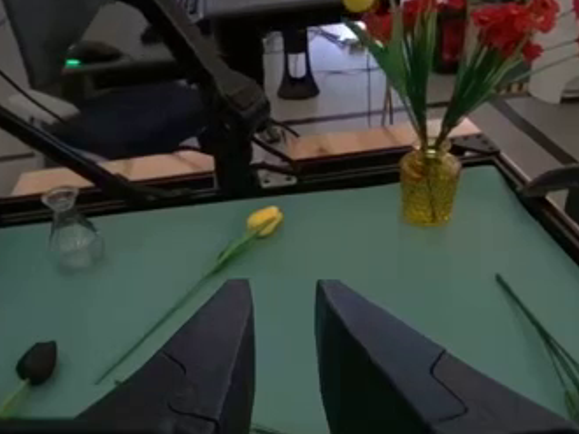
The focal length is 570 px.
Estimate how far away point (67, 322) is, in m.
0.63
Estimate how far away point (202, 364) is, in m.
0.07
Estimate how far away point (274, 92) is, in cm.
344.8
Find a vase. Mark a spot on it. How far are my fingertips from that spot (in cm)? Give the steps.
Where the fingertips would meet: pixel (288, 301), depth ≈ 10.9 cm
Vase: pixel (428, 166), depth ≈ 69.2 cm
Ahead = object depth − fingertip depth = 69.2 − 10.9 = 58.3 cm
Right of the fingertips ≈ 22.7 cm
Down from the fingertips ≈ -6.5 cm
Distance = √(ahead² + right² + down²) = √(58.3² + 22.7² + (-6.5)²) = 62.9 cm
